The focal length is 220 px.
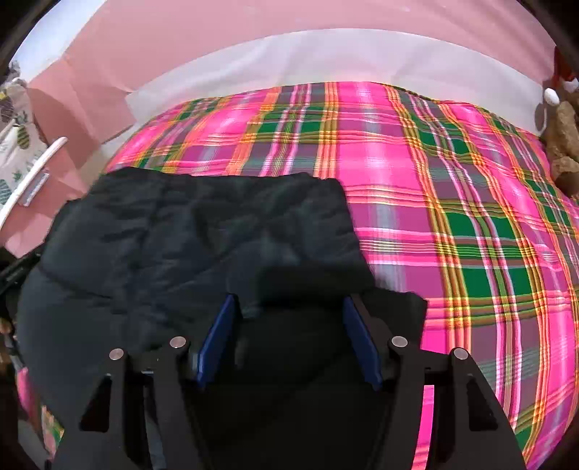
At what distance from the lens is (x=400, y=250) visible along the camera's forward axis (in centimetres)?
20.0

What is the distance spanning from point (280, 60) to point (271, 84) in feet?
0.243

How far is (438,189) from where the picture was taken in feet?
0.777

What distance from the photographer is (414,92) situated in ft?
1.300

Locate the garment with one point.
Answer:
[188,239]

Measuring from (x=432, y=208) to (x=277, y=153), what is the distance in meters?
0.231

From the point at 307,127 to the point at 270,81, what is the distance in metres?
0.277

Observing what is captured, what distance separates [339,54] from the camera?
14.84 inches

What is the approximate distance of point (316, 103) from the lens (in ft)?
1.261

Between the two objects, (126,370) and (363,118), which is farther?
(363,118)

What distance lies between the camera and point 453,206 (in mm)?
219

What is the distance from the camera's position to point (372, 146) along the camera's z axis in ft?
0.960

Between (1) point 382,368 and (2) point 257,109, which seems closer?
(1) point 382,368

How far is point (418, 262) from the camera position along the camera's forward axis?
18.8cm

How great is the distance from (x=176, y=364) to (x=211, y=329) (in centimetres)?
2.5

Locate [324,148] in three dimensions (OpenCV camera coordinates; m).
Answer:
(0.056, -0.141, 0.308)

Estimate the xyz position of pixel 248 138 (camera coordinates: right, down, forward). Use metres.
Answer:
(-0.066, -0.179, 0.349)

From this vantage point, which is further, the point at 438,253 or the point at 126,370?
the point at 438,253
